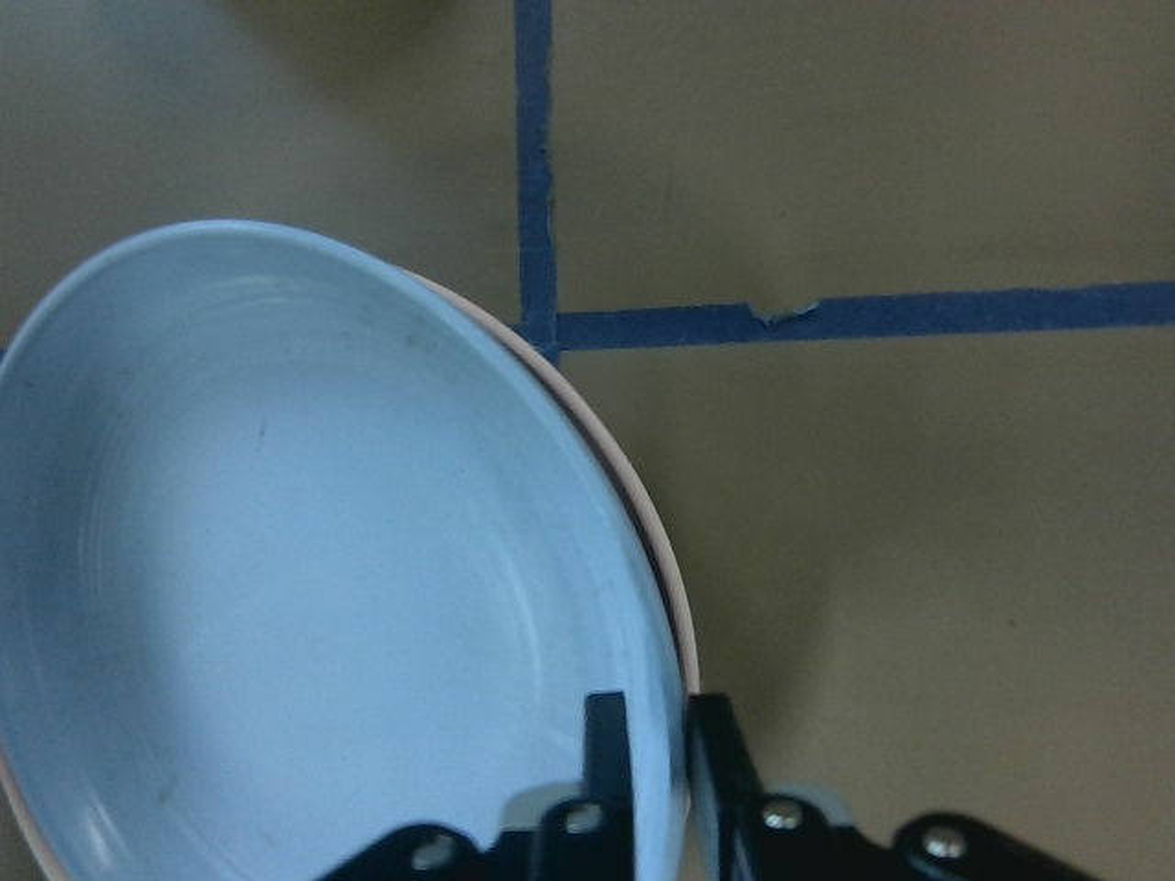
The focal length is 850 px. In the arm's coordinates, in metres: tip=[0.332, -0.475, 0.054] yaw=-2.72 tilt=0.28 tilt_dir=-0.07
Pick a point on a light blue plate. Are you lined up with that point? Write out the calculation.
Light blue plate: pixel (324, 569)
Where the gripper would land: (662, 741)
Error right in the picture ≈ -0.079 m
Error up in the picture ≈ 0.031 m
Picture right, in the arm's axes = (cos(yaw), sin(yaw)) = (cos(-2.72), sin(-2.72)) = (-0.912, -0.409)
Picture up, in the arm's axes = (-sin(yaw), cos(yaw)) = (0.409, -0.912)
Move = error right * picture right + error up * picture up = -0.079 * (-0.912, -0.409) + 0.031 * (0.409, -0.912) = (0.085, 0.004) m
New position = tip + move = (0.332, -0.475) + (0.085, 0.004) = (0.417, -0.471) m
Length of the move = sqrt(0.085^2 + 0.004^2) = 0.085 m
Lined up (within 0.02 m)? 0.085 >= 0.02, so no
